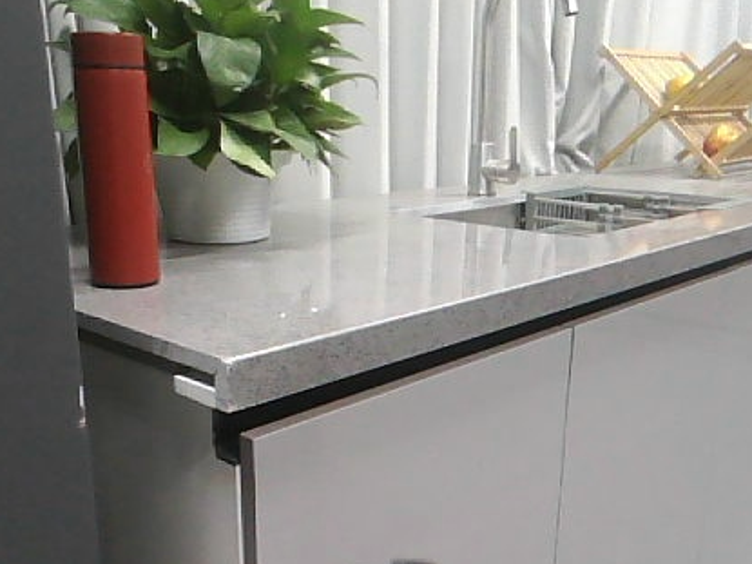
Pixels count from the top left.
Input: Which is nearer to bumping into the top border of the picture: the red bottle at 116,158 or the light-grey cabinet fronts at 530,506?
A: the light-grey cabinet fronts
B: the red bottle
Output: B
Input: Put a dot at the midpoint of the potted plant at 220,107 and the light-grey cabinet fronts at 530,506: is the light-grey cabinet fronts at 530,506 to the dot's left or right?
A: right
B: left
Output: A
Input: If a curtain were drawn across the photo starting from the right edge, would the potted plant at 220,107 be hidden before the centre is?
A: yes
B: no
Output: B
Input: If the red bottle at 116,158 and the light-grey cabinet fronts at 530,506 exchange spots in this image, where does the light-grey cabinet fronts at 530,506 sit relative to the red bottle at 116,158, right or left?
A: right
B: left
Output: B
